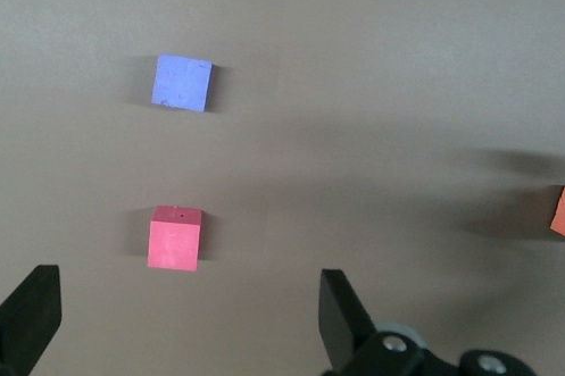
[request] Answer right or left: which side of the gripper is the pinkish-red cube at (175, 225) on in the image?
[reply] left
[request] Given a maximum fingertip travel of 26 inches, is the purple-blue cube at (183, 77) within reach of the gripper? Return a boolean.
[reply] true
[request] Where is the pinkish-red cube at (175, 225) vertically in the frame compared to the purple-blue cube at (183, 77), up or down?
[reply] down
